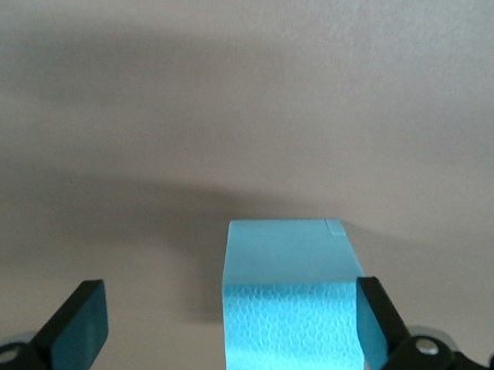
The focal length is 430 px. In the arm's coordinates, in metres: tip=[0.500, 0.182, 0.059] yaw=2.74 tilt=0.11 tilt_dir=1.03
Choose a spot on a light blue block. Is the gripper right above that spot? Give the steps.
Light blue block: pixel (289, 304)
Spot straight below the gripper: (232, 282)
Error right in the picture ≈ 0.021 m
Error up in the picture ≈ -0.006 m
Picture right, in the arm's axes = (cos(yaw), sin(yaw)) = (cos(2.74), sin(2.74)) = (-0.920, 0.391)
Picture up, in the arm's axes = (-sin(yaw), cos(yaw)) = (-0.391, -0.920)
Move = error right × picture right + error up × picture up = 0.021 × (-0.920, 0.391) + (-0.006) × (-0.391, -0.920) = (-0.017, 0.014) m
Goal = tip + move = (0.500, 0.182) + (-0.017, 0.014) = (0.483, 0.196) m
Distance to move = √((-0.017)² + 0.014²) = 0.022 m
Lined up (within 0.02 m)? 0.022 ≥ 0.02, so no
